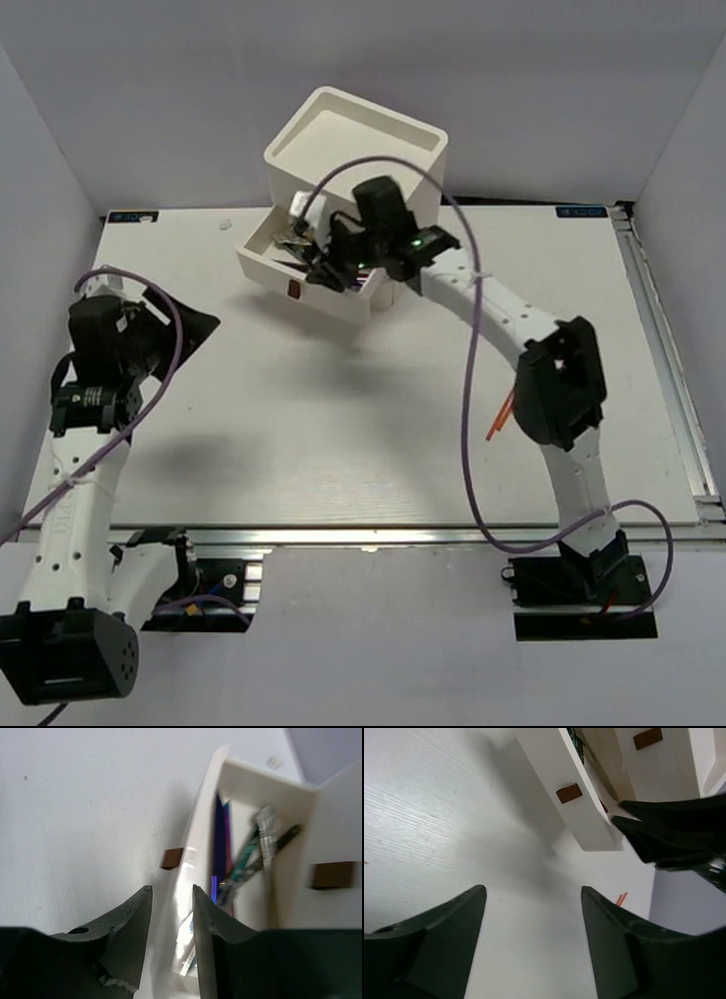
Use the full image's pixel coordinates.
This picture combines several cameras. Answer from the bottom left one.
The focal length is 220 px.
the pulled-out drawer @ column 192, row 841 fingertip range: 70 mm
